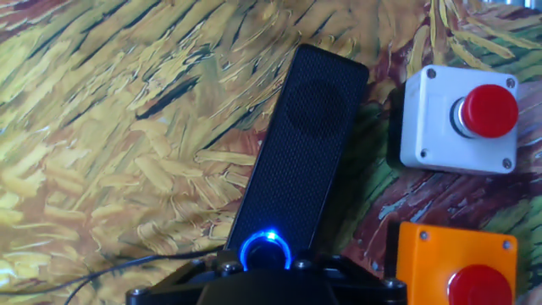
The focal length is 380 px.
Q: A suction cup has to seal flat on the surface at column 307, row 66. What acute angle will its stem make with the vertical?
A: 1 degree
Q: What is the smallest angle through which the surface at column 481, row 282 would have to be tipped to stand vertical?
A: 79 degrees
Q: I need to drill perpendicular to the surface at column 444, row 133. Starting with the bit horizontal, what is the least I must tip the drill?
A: 85 degrees
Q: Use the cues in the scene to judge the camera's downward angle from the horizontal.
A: 84 degrees
